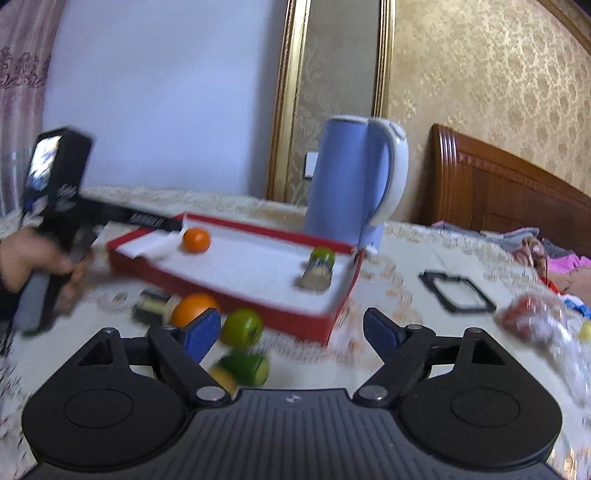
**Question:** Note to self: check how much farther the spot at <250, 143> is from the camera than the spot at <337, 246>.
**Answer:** It's 62.3 centimeters farther away.

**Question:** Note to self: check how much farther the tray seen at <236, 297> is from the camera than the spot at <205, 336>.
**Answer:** It's 14.4 centimeters farther away.

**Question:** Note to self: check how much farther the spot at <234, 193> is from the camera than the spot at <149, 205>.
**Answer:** It's 47.2 centimeters farther away.

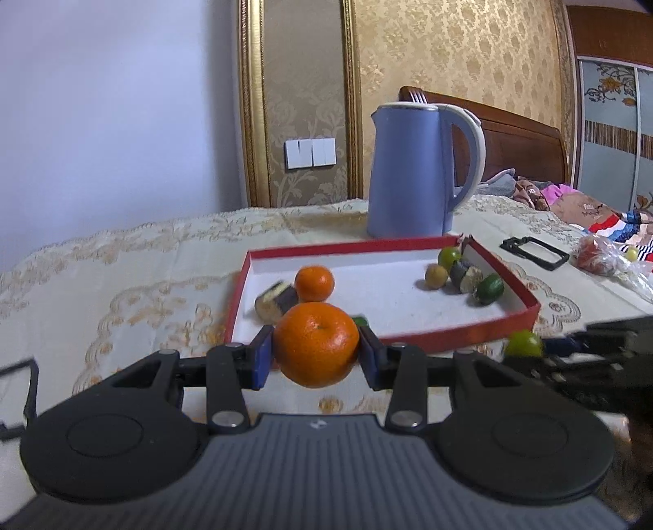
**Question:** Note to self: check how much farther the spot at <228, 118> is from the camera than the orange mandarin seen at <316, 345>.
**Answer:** It's 74.7 centimeters farther away.

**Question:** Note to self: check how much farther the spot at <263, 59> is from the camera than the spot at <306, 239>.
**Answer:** It's 25.6 centimeters farther away.

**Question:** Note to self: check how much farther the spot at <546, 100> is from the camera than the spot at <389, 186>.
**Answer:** It's 116.1 centimeters farther away.

